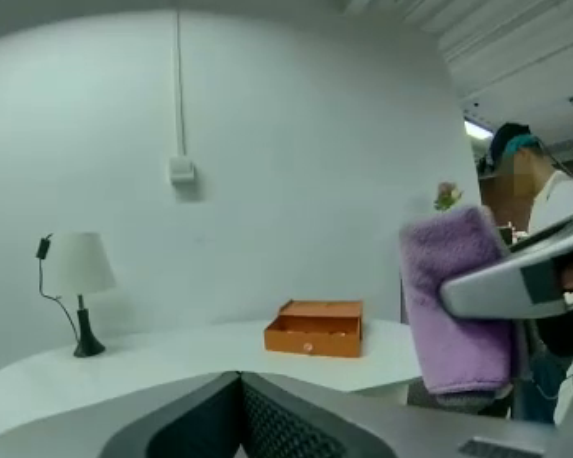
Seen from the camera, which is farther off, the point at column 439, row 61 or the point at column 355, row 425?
the point at column 439, row 61
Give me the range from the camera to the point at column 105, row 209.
73.2 centimeters
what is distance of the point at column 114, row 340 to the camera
66.6 centimeters
